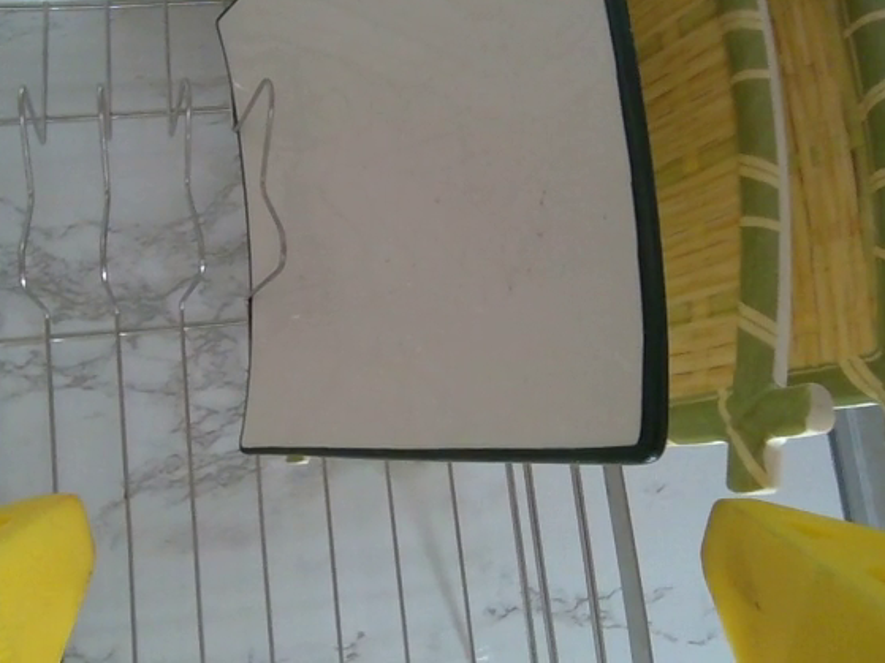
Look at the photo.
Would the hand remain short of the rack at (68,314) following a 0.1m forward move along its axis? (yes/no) Yes.
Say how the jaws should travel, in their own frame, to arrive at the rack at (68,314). 0.168m to the left, then 0.072m down, then 0.210m forward.
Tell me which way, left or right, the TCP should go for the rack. Left.
